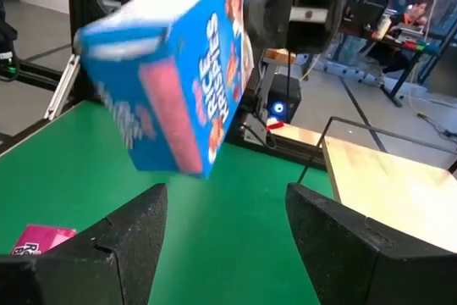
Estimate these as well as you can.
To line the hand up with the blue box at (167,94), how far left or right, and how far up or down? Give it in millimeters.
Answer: left 25 and up 40
